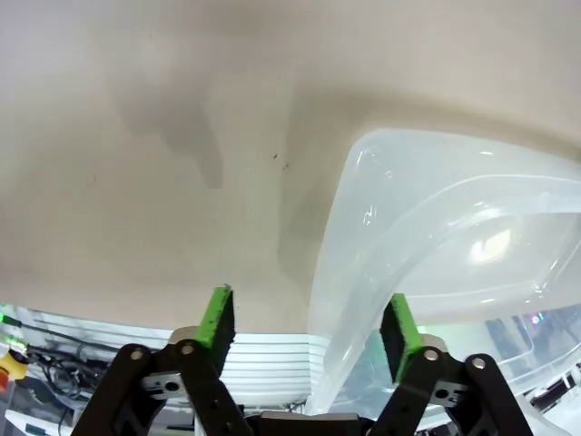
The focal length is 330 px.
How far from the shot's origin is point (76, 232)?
0.179m

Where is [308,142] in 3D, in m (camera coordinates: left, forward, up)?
(-0.009, 0.166, 0.042)

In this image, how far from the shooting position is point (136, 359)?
0.298ft

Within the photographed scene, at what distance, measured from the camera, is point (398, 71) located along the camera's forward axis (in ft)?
0.484

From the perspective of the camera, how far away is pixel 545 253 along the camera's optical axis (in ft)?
0.852

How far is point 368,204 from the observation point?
0.193 metres

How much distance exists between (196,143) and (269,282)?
0.111 meters

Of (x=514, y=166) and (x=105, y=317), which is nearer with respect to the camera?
(x=514, y=166)

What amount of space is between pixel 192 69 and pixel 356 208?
0.120 m

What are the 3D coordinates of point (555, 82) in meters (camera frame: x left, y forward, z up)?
(-0.177, 0.154, 0.094)

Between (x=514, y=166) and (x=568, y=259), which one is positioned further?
(x=568, y=259)

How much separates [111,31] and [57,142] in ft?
0.221

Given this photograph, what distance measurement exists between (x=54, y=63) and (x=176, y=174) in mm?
91

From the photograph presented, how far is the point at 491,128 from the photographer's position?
0.173m

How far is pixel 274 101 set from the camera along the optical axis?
151 millimetres

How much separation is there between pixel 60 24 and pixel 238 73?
0.310ft

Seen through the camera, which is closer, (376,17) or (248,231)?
(376,17)

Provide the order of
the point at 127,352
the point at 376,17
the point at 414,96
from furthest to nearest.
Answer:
1. the point at 414,96
2. the point at 376,17
3. the point at 127,352

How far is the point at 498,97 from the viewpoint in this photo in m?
0.160

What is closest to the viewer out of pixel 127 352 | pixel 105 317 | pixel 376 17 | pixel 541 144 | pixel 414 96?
pixel 127 352

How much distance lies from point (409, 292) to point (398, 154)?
12.9 cm

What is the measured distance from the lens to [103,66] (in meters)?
0.126

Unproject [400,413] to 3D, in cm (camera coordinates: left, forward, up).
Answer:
(-2.9, 7.3, -5.0)
